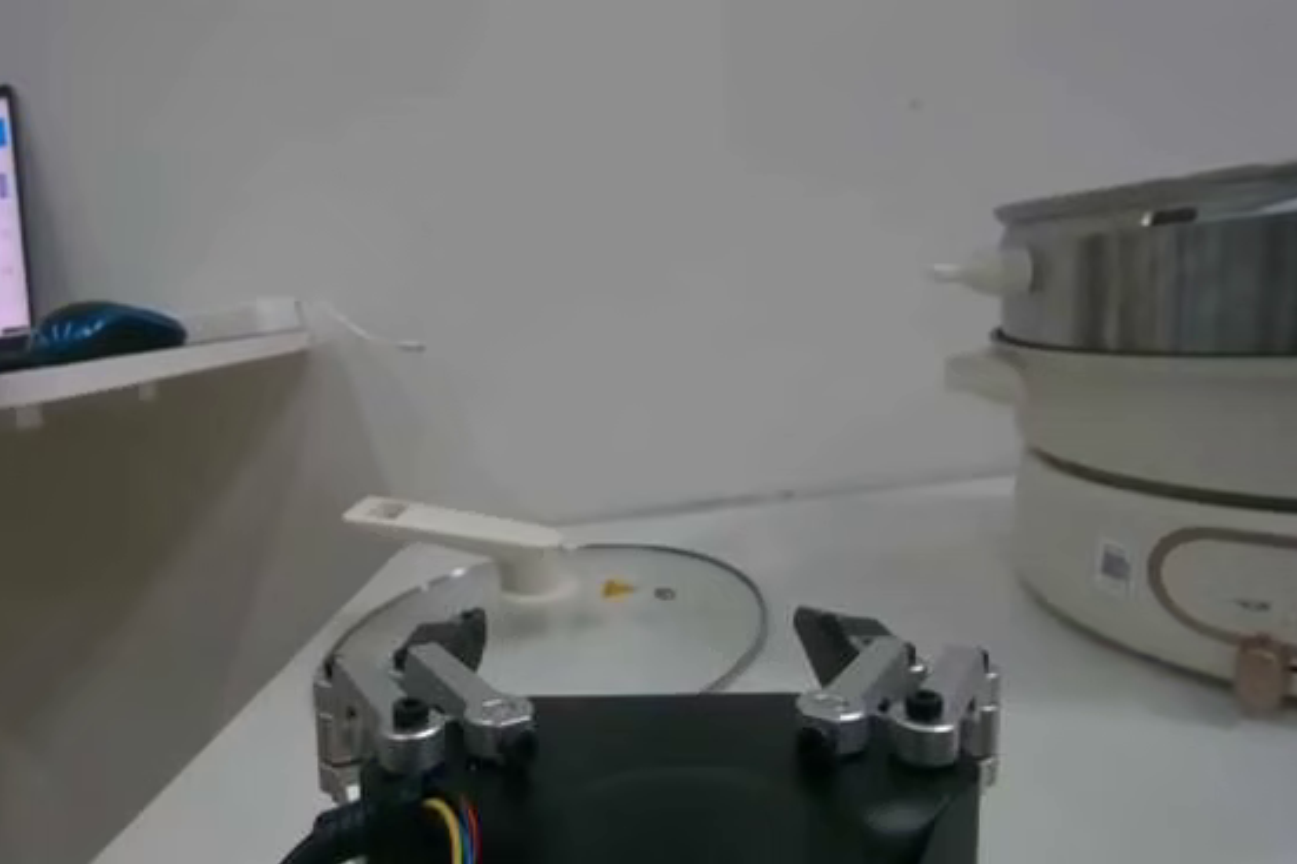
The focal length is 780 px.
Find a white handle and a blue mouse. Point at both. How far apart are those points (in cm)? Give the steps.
White handle: pixel (526, 545), depth ≈ 48.6 cm
Blue mouse: pixel (95, 328), depth ≈ 49.2 cm
Offset in the image plane ≈ 30.8 cm
Depth offset = 49.2 − 48.6 = 0.6 cm
Total distance = √(offset in the image plane² + depth offset²) = √(30.8² + 0.6²) = 30.8 cm
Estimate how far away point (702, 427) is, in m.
0.71
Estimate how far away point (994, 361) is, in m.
0.43
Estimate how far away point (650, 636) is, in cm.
45.5
